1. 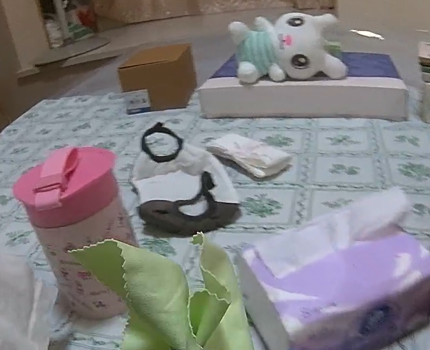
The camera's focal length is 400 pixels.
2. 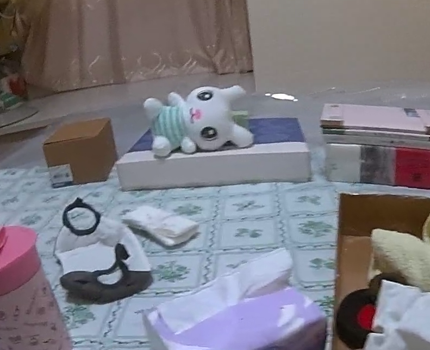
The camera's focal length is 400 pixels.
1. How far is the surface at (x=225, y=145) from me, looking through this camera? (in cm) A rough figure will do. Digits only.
77
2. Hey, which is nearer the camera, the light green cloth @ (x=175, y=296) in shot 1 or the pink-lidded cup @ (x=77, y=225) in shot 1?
light green cloth
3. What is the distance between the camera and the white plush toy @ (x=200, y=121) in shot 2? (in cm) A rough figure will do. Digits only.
73
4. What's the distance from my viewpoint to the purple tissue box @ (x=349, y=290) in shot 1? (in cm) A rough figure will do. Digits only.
25
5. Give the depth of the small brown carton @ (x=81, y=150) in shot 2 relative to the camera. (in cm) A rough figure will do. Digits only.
81
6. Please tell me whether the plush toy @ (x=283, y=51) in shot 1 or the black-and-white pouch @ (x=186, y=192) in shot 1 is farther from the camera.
plush toy
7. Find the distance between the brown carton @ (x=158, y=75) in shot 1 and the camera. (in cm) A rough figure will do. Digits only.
77
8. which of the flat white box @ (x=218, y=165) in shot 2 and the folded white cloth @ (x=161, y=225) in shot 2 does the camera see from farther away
flat white box
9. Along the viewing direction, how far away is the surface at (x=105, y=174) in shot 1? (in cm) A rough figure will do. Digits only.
31
